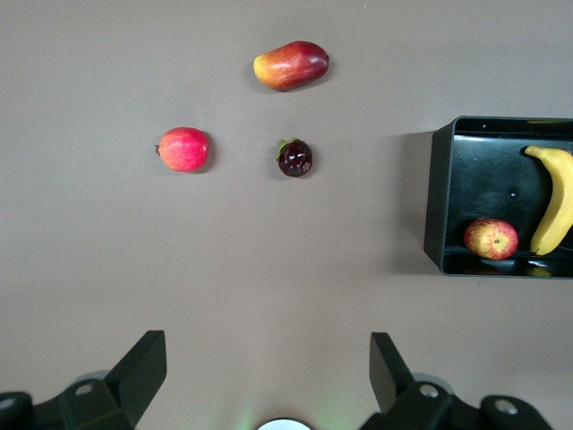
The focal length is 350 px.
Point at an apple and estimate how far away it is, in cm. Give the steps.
Position in the image: (490, 239)
Edge pixels: (491, 219), (491, 259)
Size in the image = 259 - 219 = 40 px
Actual size ≈ 6.6 cm
Depth = focal length * actual size / size in the image = 350 * 6.6 / 40 = 57.8 cm
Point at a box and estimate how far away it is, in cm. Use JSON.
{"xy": [436, 198], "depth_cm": 57.3}
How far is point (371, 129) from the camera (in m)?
0.61
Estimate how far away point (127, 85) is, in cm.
61.0
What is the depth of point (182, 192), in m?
0.63
